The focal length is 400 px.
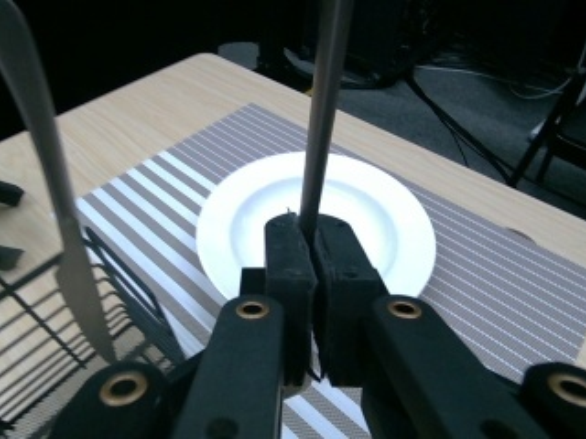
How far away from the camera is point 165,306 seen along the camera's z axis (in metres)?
0.34

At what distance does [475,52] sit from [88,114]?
81.37 inches

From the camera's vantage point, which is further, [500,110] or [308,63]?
[308,63]

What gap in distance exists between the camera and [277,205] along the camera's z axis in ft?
1.34

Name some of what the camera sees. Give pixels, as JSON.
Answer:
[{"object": "fork", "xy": [325, 101]}]

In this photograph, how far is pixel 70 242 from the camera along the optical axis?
0.21 metres

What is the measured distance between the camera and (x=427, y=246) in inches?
13.70

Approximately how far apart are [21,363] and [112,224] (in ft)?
0.49

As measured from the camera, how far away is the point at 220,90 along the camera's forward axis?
1.915 feet

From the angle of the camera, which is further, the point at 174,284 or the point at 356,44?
the point at 356,44

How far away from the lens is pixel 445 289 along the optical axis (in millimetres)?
359

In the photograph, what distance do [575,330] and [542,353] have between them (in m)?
0.04

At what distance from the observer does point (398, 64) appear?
1.76 m

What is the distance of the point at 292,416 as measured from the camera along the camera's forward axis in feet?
0.93

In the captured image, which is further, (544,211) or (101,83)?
(101,83)

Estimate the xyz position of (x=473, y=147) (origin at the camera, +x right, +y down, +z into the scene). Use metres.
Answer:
(0.676, -0.273, 1.539)

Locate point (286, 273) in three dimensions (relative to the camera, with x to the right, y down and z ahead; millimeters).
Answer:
(-1, 11, 80)

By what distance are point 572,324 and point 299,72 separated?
164.5 cm
